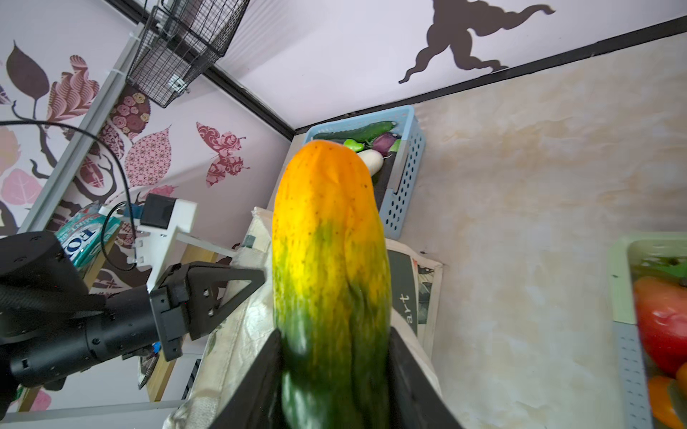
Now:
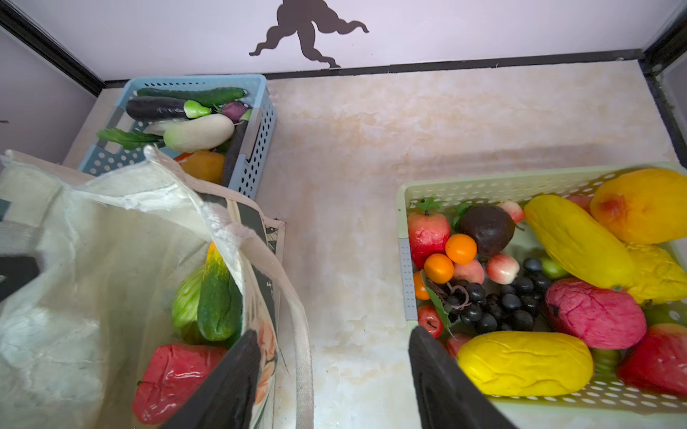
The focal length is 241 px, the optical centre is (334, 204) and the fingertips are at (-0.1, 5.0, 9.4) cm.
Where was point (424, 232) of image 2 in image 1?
[676, 316]
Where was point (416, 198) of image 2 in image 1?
[657, 255]
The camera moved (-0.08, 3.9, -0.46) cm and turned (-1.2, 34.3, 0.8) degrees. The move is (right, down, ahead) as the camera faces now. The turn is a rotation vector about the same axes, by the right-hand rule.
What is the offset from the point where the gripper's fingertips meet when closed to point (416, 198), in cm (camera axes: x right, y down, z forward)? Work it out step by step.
Same point in image 1: (657, 255)
Lens distortion: small
With the camera's turn undone = (657, 255) rotated by (1.2, -34.3, -0.8) degrees = (417, 230)
Parallax in y = 230 - 198 = 32 px
Pixels from centre = 230 - 204 = 26 px
Depth = (focal length · move down - pixels from centre · move ahead) / parallax = (241 · 3.9 - 26 · (-0.46)) / 32 = (939.9 - (-11.96)) / 32 = 951.86 / 32 = 29.7 cm
Right of the camera = (x - centre x) · depth / focal length = (416 - 334) · 29.7 / 241 = 10.1 cm
Down from the camera = (y - centre y) · depth / focal length = (198 - 204) · 29.7 / 241 = -0.7 cm
Offset = (right, down, depth) - fingertips = (10.1, -0.7, 29.7) - (-0.1, 5.0, 9.4) = (10.2, -5.7, 20.3) cm
Between the fingers? no
